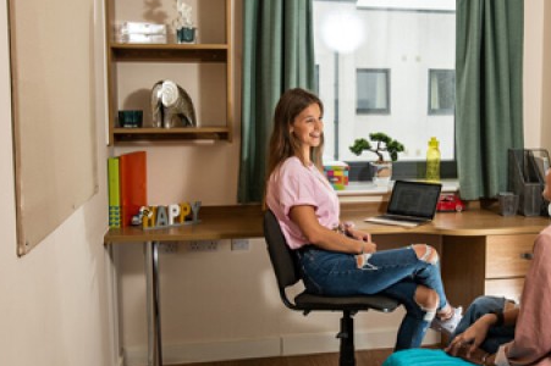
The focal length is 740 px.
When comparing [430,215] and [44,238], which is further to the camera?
[430,215]

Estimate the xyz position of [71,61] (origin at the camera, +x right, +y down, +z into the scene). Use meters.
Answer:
(-0.66, -0.40, 2.49)

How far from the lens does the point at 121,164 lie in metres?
3.44

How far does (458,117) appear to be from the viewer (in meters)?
3.87

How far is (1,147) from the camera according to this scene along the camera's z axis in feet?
5.45

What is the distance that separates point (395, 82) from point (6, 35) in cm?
274

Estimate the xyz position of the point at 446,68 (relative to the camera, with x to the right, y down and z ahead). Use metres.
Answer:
(0.97, -0.65, 4.15)

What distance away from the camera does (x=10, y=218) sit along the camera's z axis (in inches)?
67.9

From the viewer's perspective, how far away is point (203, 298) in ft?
13.0

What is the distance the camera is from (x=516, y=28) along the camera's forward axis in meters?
3.86

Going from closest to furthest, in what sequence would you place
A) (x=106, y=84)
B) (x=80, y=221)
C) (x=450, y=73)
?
(x=80, y=221), (x=106, y=84), (x=450, y=73)

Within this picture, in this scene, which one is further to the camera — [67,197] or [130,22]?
[130,22]

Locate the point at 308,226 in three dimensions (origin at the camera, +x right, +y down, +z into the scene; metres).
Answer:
(0.13, 0.17, 2.99)

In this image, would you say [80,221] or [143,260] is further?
[143,260]

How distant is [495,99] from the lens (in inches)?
152

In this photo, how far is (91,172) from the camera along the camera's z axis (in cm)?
291

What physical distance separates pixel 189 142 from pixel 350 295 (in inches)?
50.5

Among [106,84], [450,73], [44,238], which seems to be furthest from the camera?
[450,73]

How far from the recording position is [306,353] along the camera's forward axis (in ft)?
13.2

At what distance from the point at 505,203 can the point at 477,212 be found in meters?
0.19

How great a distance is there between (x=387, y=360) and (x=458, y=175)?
1.70m

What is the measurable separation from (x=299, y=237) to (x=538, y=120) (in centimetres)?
179

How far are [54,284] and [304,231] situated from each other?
3.53ft
